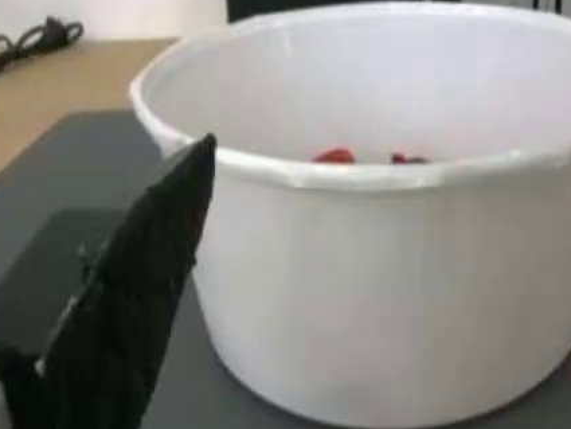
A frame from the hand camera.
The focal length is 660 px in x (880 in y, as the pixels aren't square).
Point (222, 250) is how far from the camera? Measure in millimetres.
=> 251 millimeters
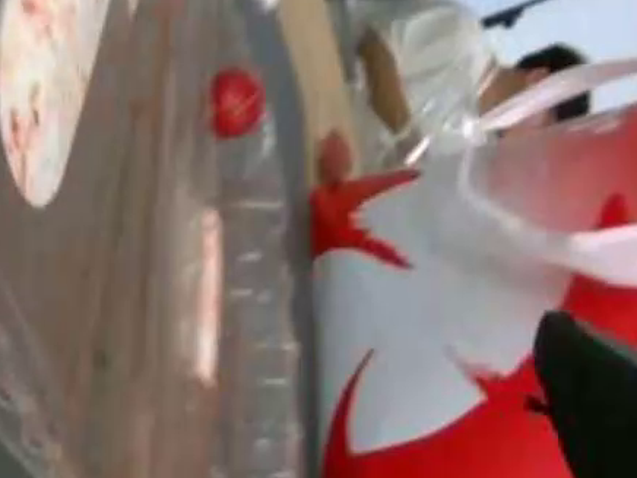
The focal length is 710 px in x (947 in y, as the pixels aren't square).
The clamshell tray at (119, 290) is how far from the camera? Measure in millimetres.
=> 205 millimeters
